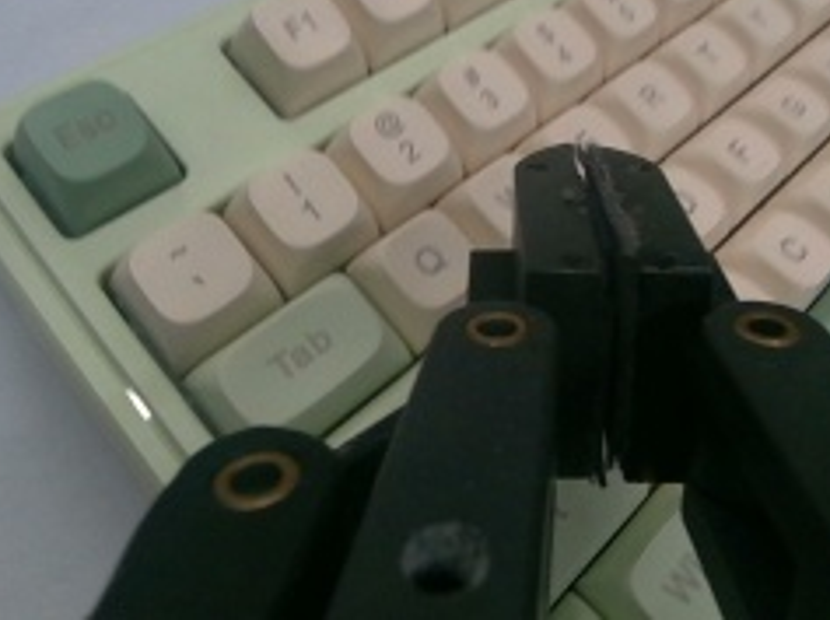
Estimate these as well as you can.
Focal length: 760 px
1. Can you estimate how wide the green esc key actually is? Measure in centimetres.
The green esc key: about 2.0 cm.
